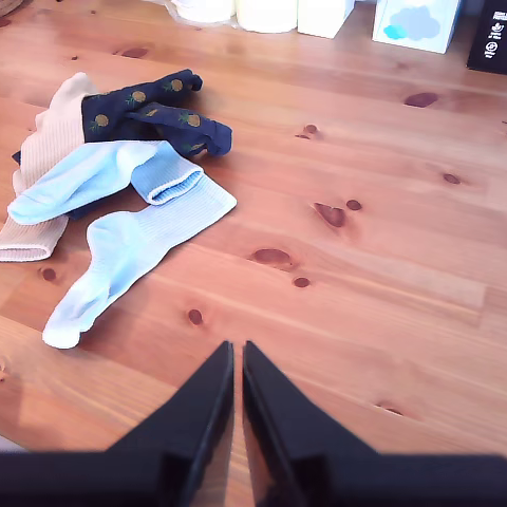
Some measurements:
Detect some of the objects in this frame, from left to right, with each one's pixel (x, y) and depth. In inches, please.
- light blue sock: [91, 172], 19.2 in
- light blue sock: [125, 246], 18.3 in
- navy pineapple sock: [188, 132], 20.3 in
- white container: [428, 25], 24.0 in

